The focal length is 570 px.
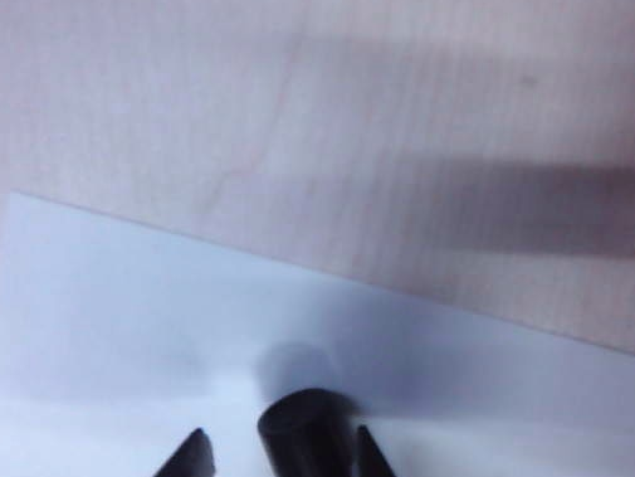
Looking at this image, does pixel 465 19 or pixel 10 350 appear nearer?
pixel 465 19

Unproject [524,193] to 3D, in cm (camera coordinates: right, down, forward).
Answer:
(3.8, -0.8, 10.4)

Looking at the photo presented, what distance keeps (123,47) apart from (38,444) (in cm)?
8.3

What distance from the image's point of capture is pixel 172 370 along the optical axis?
11.8cm

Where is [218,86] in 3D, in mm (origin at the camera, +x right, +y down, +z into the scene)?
(-18, -28, 104)

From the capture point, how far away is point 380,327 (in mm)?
112

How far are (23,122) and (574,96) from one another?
3.99 inches

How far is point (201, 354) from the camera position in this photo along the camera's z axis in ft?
0.383

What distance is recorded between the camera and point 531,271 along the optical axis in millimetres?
108

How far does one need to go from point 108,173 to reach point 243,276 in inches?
1.26

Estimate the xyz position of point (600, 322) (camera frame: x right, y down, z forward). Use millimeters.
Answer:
(54, 16, 109)

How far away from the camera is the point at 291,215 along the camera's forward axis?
10.9 centimetres

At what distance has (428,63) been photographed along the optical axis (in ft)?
0.330

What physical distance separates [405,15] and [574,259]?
2.16 inches

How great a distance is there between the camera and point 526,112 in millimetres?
101

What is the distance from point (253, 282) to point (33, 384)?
51 millimetres

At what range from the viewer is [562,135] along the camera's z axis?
0.101 meters

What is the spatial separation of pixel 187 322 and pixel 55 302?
2.6cm

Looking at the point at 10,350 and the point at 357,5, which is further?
the point at 10,350

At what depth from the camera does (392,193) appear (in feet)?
0.349
